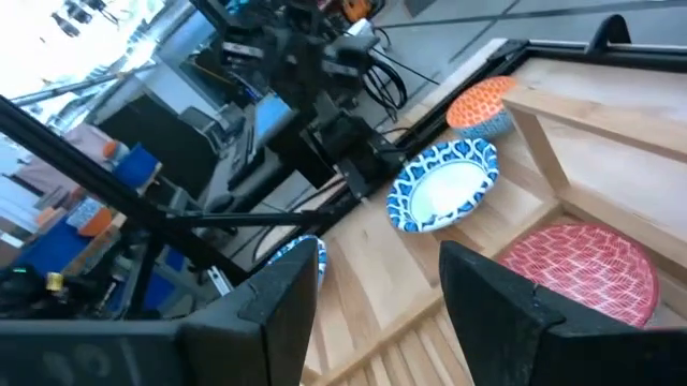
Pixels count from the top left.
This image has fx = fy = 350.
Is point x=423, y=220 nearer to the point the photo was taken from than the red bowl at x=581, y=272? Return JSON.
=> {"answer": false}
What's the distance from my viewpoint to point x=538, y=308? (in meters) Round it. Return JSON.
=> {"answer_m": 0.06}
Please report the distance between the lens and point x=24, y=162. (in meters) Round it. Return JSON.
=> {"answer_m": 3.21}
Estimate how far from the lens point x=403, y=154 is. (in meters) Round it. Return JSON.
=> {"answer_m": 0.69}
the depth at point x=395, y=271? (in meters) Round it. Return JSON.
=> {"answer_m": 0.52}
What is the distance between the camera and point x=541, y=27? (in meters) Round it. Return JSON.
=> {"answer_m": 2.59}
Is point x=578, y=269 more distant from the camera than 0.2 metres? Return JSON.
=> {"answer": true}
